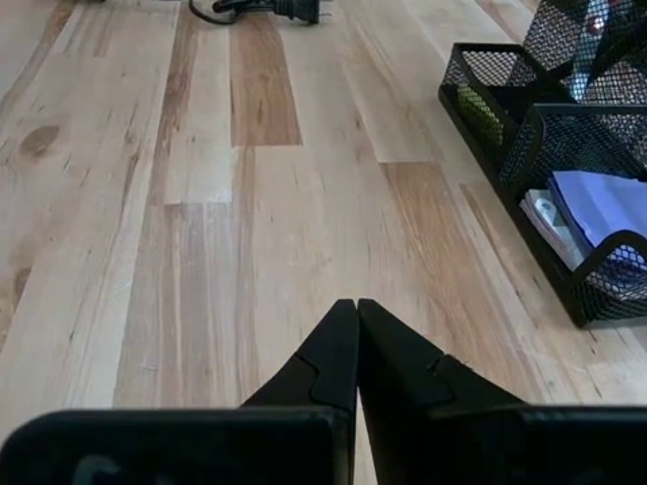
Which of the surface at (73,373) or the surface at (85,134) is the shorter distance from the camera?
the surface at (73,373)
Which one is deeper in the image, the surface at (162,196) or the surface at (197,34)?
the surface at (197,34)
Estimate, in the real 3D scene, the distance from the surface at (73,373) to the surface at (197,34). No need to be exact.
30 cm
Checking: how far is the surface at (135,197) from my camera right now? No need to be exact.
23 cm
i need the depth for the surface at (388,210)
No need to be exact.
24 cm
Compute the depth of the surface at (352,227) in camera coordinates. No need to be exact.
23 cm
